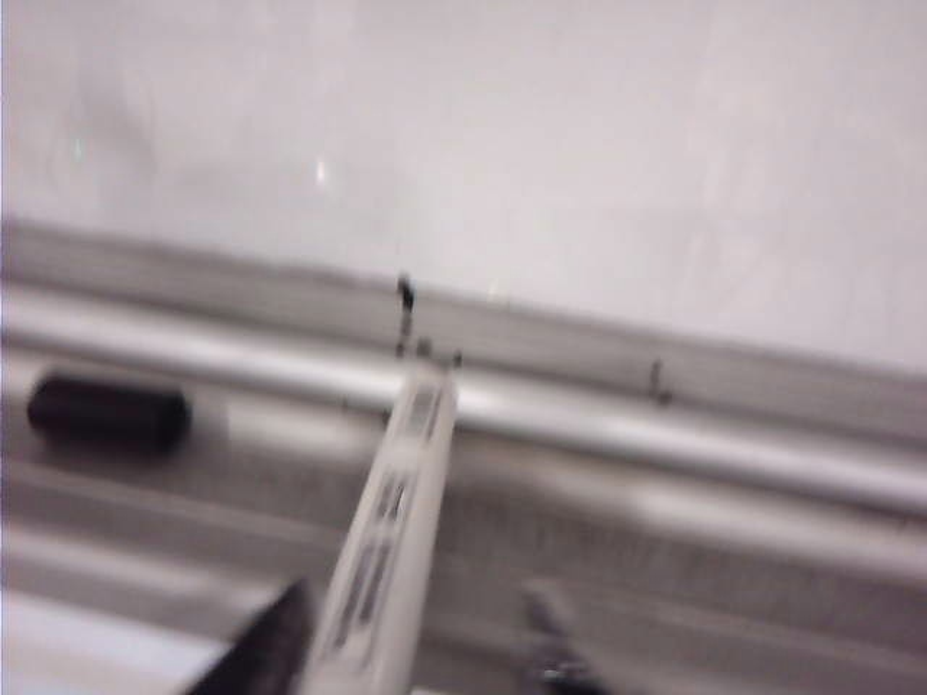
(1) how much further does the gripper need to advance to be level with the marker at (393, 537)
Report lengths in m.
Solution: 0.013 m.
(2) Which way, and how far, should the hand shift sideways to be centered on the marker at (393, 537) in m?
Solution: 0.004 m left.
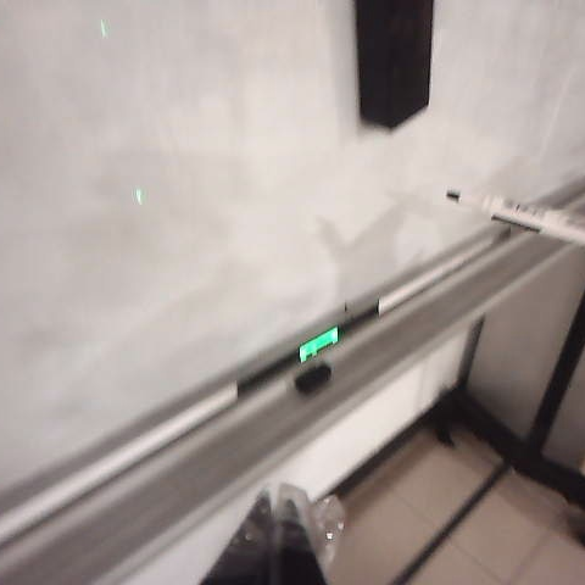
(3) how much further does the gripper need to advance to be level with the whiteboard tray at (293, 421)
Report lengths in m.
Solution: 0.281 m.
